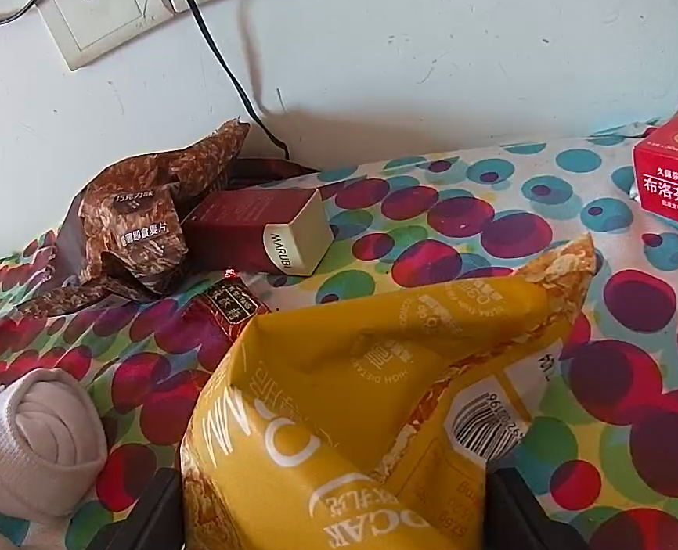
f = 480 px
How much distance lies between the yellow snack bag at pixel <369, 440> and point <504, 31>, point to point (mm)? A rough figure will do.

roughly 219 mm

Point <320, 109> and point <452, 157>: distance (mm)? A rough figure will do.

They're about 78 mm apart.

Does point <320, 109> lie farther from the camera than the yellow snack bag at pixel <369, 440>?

yes

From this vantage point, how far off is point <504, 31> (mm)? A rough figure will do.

I'd estimate 215 mm.

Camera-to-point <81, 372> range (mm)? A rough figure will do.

204 mm or so.

